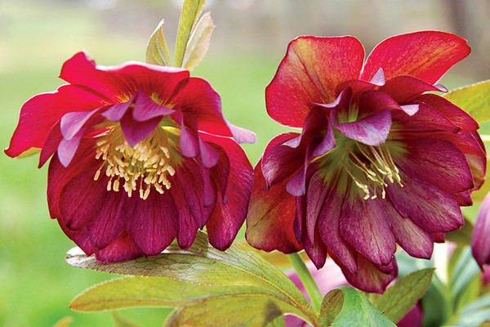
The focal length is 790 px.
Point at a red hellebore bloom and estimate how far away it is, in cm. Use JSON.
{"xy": [364, 154], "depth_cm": 24.3}
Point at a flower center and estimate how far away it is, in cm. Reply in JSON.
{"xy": [135, 162], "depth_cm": 24.3}
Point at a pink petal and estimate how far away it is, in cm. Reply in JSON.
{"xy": [232, 194], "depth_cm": 22.9}
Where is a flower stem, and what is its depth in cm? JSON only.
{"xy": [306, 279], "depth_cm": 26.3}
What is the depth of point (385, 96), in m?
0.22
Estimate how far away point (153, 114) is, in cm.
21.0
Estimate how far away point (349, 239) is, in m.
0.23
